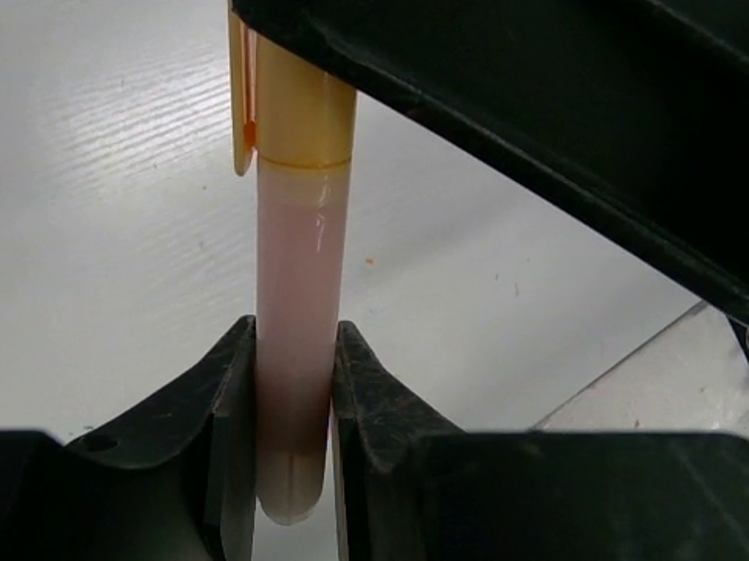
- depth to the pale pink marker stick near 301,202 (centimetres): 10
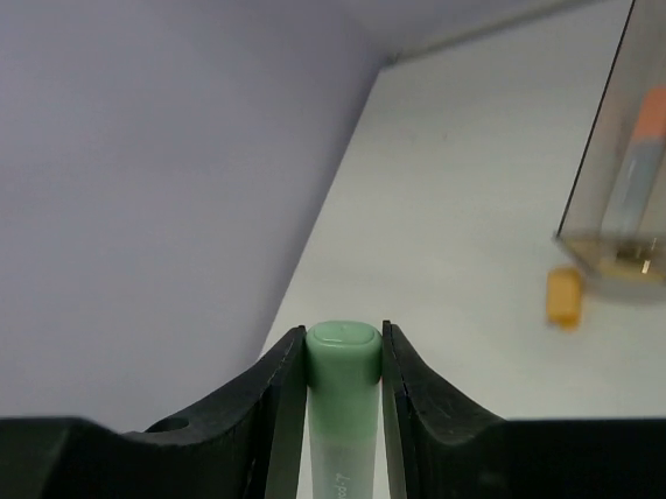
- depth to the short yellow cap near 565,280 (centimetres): 34
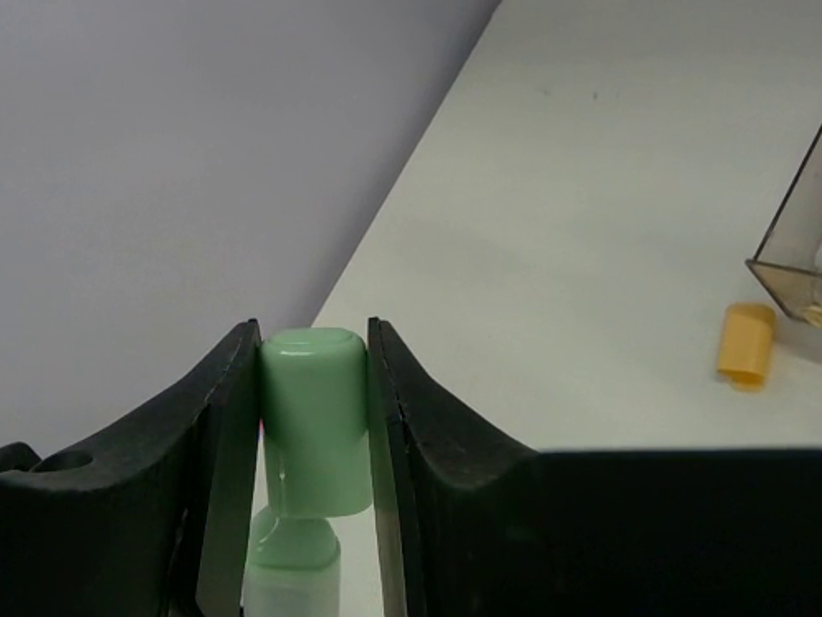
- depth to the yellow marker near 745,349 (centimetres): 34
